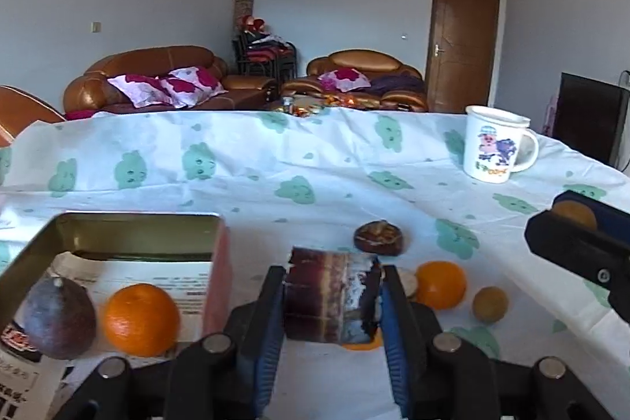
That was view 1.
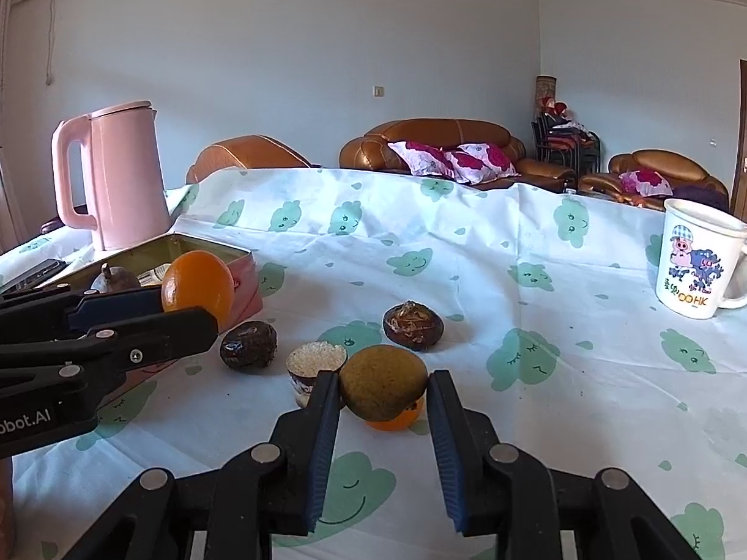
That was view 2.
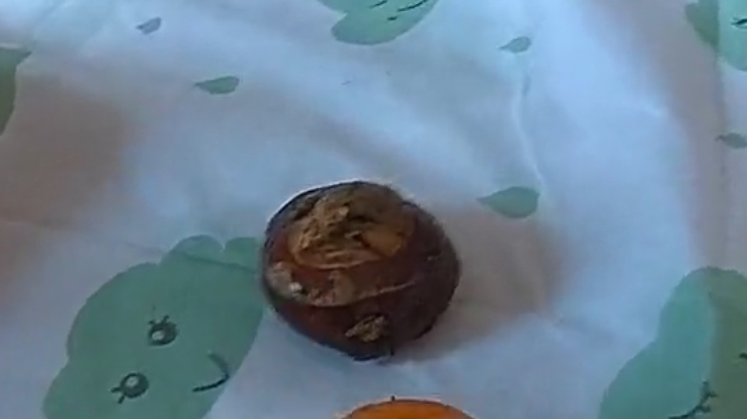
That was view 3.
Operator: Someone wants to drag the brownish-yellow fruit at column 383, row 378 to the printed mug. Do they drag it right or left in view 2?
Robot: right
